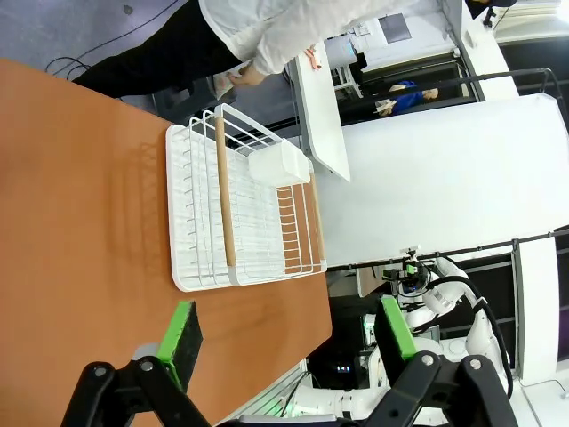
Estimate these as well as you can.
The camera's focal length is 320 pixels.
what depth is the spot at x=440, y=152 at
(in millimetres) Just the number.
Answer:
1621
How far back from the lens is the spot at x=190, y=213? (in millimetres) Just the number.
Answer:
588
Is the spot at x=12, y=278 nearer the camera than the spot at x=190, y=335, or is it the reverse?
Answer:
spot at x=190, y=335
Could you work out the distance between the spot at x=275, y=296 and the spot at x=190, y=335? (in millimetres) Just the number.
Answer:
724
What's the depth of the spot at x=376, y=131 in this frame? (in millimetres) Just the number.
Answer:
1759
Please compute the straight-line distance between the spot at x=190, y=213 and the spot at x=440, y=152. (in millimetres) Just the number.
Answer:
1510
